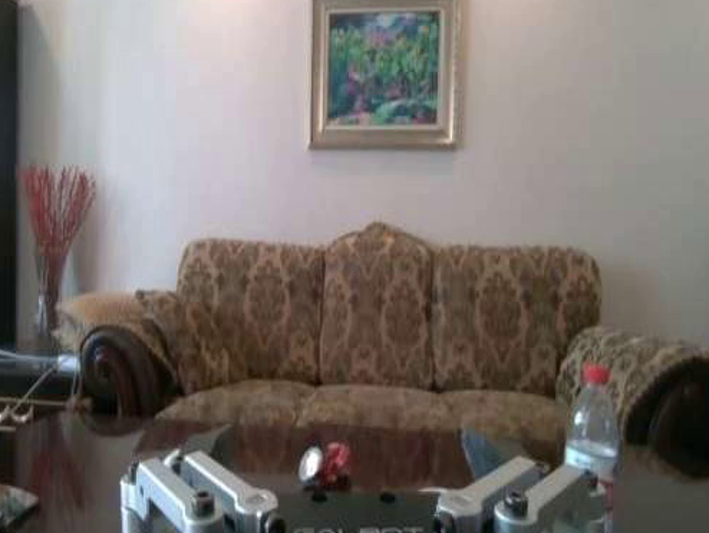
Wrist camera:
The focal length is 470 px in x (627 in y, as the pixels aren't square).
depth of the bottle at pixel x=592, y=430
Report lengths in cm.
The z-distance from the camera to the bottle at pixel x=592, y=430 is 68.0 cm.
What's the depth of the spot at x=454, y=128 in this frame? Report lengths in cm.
Measured from the camera, the spot at x=454, y=128 is 252.3 cm away.
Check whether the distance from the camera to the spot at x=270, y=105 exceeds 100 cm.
yes
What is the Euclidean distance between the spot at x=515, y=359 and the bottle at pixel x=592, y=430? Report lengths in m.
The spot at x=515, y=359 and the bottle at pixel x=592, y=430 sit about 1.494 m from each other.
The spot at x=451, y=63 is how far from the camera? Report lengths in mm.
The depth of the spot at x=451, y=63 is 2531 mm.
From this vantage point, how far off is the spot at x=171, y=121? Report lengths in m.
The spot at x=171, y=121 has a depth from the camera of 2.611 m.
